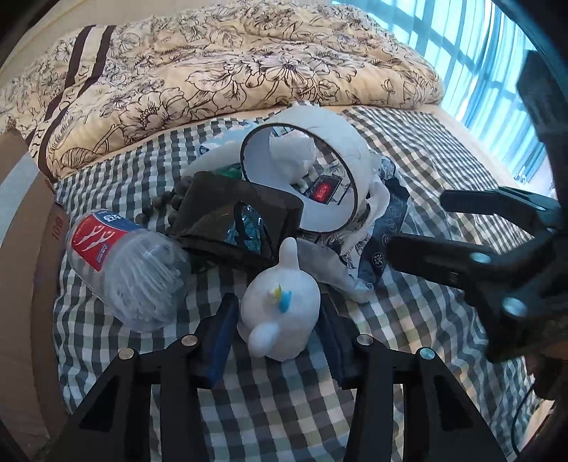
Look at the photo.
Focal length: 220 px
(1) what's the real distance point column 235, row 420 to the white plush toy @ column 279, row 309
Tell me briefly.
Solution: Best guess: 8.4 centimeters.
(2) what's the real distance point column 275, row 403 to point column 272, row 258
Tell me briefly.
Solution: Best guess: 8.8 centimeters.
(3) what's the real distance point column 387, row 236 to point column 304, row 79
Tell me briefly.
Solution: Best guess: 28.2 centimeters.
(4) what's the real distance point column 185, row 90 to point column 138, row 223
Tell me briefly.
Solution: Best guess: 21.0 centimeters.
(5) I want to know how far the white plush toy @ column 279, row 309 is from the camera. Tell me briefly.
Solution: About 8.8 centimeters from the camera.
(6) I'd like the distance from the camera to point column 275, row 403. Tell me briefly.
Solution: I'd estimate 10.6 centimeters.
